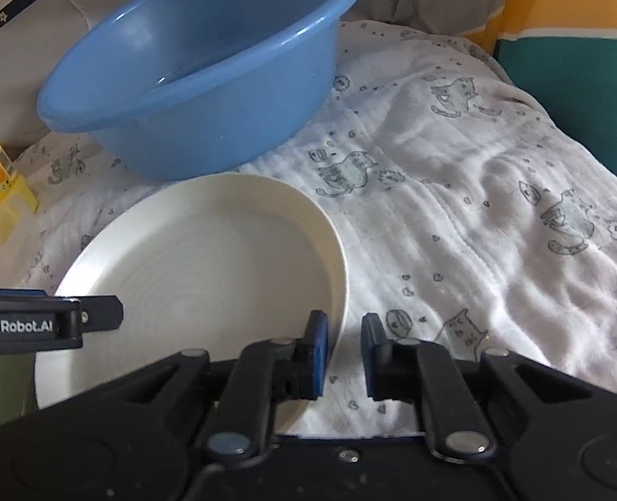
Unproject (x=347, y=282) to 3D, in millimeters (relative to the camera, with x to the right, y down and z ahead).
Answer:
(14, 12, 152)

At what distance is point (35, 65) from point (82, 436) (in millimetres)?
476

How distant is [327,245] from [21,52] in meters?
0.451

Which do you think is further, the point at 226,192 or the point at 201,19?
the point at 201,19

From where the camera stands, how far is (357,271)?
164 mm

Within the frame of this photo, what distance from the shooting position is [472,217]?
16.0 centimetres

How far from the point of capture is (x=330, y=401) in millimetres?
135

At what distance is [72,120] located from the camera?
7.76 inches

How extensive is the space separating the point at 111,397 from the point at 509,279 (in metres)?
0.135

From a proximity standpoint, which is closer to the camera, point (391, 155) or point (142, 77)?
point (391, 155)

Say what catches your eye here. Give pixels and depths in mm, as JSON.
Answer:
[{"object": "white plate", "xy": [201, 270], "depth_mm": 186}, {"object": "striped cushion", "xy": [588, 85], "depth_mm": 235}]

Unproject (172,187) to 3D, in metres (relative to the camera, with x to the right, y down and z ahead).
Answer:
(-0.073, -0.032, 0.204)

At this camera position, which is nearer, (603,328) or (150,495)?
(150,495)

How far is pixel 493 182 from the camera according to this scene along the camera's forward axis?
0.166 metres

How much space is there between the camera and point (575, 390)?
0.063m

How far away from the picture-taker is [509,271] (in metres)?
0.141

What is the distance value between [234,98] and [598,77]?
262mm

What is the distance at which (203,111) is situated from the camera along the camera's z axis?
7.93 inches
